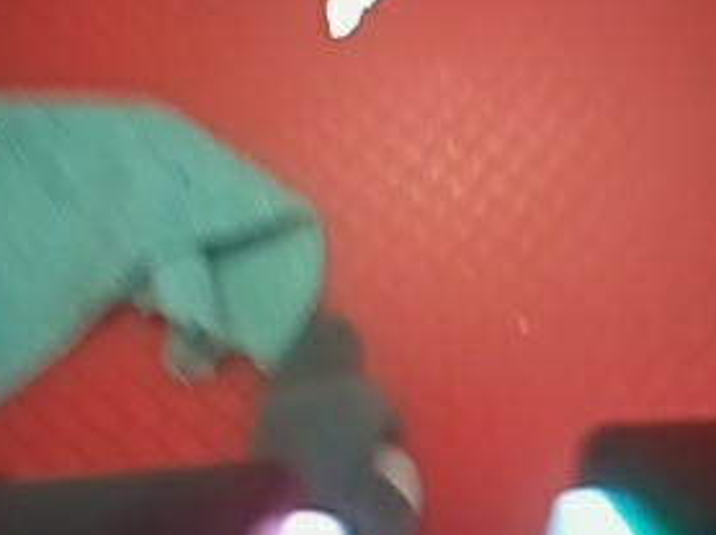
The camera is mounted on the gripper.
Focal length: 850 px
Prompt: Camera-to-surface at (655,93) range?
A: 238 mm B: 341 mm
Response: A

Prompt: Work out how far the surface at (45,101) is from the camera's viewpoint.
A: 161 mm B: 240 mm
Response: B

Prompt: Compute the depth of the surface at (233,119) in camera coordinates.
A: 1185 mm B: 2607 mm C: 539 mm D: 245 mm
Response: D

